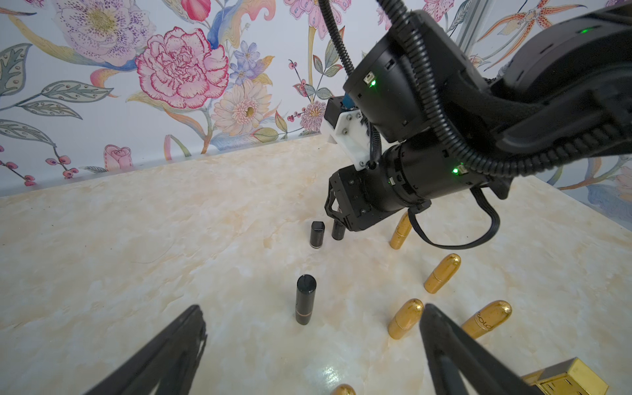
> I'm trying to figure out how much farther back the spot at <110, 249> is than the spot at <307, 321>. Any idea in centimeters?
~5.4 centimeters
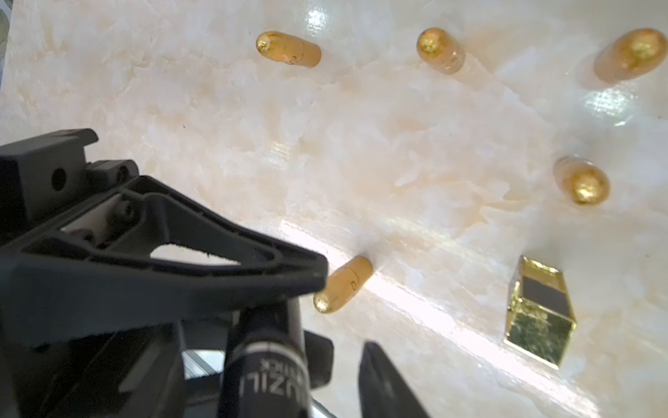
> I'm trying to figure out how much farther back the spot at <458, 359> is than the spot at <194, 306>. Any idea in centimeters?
~21.3 centimeters
